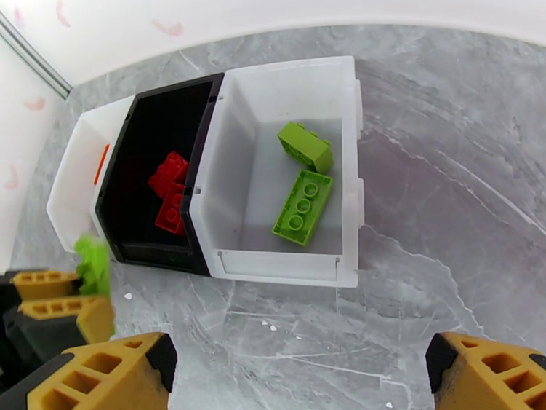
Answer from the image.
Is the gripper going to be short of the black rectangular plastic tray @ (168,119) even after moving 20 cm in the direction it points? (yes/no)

Yes

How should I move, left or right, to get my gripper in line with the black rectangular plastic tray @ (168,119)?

Left!

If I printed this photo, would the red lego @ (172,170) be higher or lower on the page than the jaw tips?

Higher.

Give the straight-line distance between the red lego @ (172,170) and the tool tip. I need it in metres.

Roughly 0.271 m.

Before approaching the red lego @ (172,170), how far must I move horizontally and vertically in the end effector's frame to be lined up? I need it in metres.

Left by 0.137 m / down by 0.027 m.

